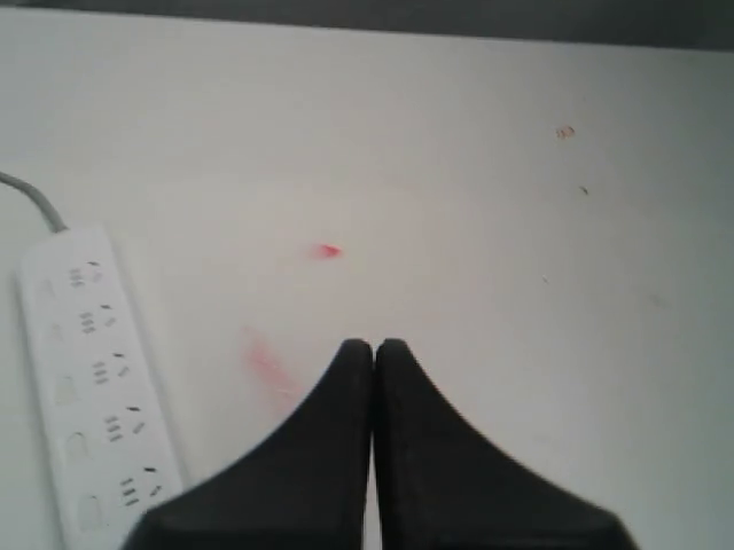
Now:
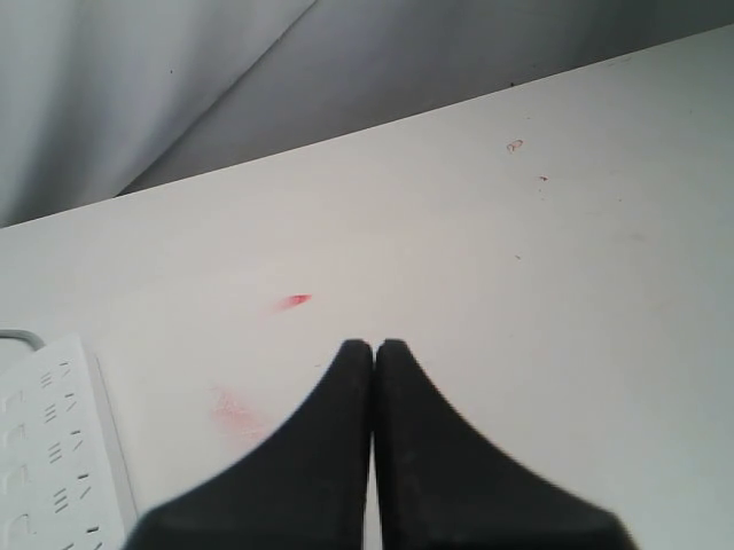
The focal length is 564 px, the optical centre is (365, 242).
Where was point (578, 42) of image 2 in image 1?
[655, 10]
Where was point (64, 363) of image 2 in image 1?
[94, 266]
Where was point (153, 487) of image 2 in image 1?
[192, 421]
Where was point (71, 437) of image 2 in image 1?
[115, 359]
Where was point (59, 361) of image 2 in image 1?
[87, 261]
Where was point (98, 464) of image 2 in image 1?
[147, 400]
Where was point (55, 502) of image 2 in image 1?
[109, 429]
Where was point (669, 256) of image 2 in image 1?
[672, 322]
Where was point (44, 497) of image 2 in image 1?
[95, 420]
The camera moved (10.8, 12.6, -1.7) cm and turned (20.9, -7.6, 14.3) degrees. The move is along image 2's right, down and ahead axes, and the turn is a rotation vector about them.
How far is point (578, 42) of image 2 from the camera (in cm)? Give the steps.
Match in image 1: (655, 10)
Lens distortion: small
Without the rotation = (655, 10) rotated by (-20.9, 7.6, -14.3) degrees = (680, 148)
Shift in y = 148 - 42 = 106 px
Pixels from centre = 148 - 242 = -94 px
Depth = (focal length × move down - pixels from centre × move ahead) / shift = (564 × 12.6 - (-94) × (-1.7)) / 106 = (7106.4 - 159.8) / 106 = 6946.6 / 106 = 65.5 cm
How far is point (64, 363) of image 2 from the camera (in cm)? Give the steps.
Match in image 1: (94, 266)
Lens distortion: small
Without the rotation = (94, 266) rotated by (-20.9, 7.6, -14.3) degrees = (199, 540)
Shift in y = 540 - 363 = 177 px
Pixels from centre = 540 - 242 = 298 px
Depth = (focal length × move down - pixels from centre × move ahead) / shift = (564 × 12.6 - 298 × (-1.7)) / 177 = (7106.4 - (-506.6)) / 177 = 7613 / 177 = 43.0 cm
